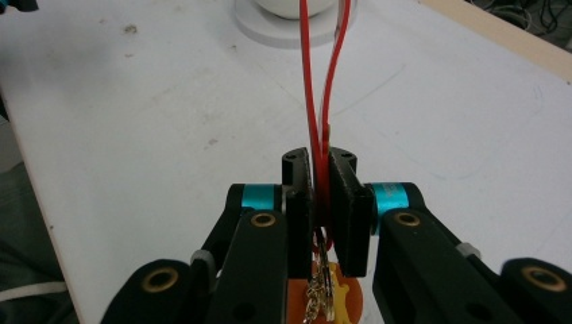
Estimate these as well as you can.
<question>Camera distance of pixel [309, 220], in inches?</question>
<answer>Somewhere near 3.1 in.</answer>
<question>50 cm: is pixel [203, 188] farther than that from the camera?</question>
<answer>no</answer>
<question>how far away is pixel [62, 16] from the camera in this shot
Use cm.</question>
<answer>It's roughly 43.0 cm from the lens.</answer>
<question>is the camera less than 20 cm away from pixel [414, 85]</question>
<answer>no</answer>
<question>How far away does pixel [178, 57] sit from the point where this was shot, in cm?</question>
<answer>Somewhere near 36.6 cm.</answer>
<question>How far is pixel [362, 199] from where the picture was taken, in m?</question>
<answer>It's 0.077 m away.</answer>
